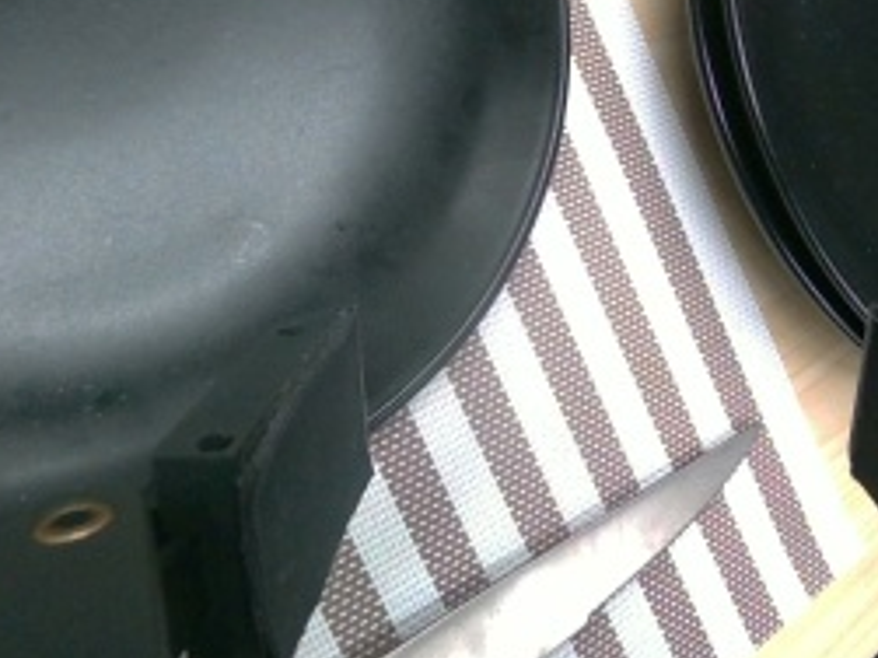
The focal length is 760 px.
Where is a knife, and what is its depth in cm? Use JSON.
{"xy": [522, 617], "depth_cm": 17.0}
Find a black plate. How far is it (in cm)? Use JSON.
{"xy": [176, 106], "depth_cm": 14.6}
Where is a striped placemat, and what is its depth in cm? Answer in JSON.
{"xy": [613, 369], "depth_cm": 19.3}
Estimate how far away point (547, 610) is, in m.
0.173
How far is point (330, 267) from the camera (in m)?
0.152
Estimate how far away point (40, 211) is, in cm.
13.3
